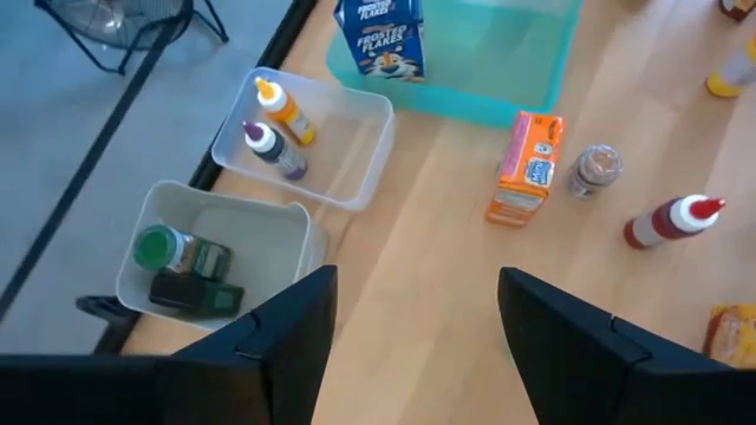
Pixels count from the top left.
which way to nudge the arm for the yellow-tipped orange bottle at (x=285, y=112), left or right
Left

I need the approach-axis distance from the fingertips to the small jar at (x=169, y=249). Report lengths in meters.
0.232 meters

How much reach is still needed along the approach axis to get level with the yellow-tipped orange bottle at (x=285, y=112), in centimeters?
33.0 centimeters

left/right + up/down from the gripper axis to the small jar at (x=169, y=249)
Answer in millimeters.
Left: 213 millimeters, then down: 98 millimeters

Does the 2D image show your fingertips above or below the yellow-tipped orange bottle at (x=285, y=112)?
Below

